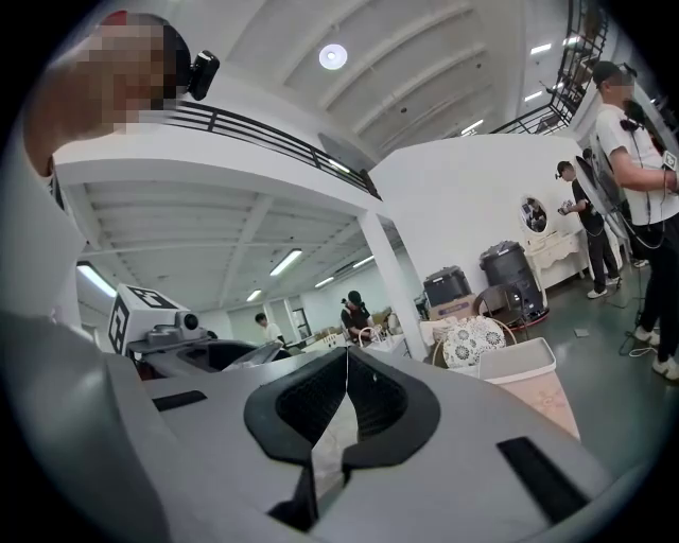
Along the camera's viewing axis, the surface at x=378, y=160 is 4.67m out.
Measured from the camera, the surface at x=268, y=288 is 4.96m away.
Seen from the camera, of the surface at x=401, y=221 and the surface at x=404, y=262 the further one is the surface at x=404, y=262.
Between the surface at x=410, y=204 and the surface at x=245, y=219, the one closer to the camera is the surface at x=245, y=219.
